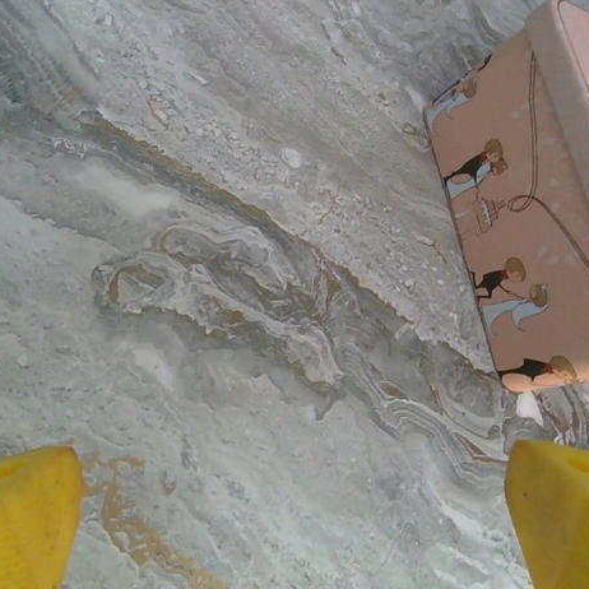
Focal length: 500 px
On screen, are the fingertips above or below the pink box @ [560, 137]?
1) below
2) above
1)
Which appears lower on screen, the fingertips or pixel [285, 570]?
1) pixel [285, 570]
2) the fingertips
1)
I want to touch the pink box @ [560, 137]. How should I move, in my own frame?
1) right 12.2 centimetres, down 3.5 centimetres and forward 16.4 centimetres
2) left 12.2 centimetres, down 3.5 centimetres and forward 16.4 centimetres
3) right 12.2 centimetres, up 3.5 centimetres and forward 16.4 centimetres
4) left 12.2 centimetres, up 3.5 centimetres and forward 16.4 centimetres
3)
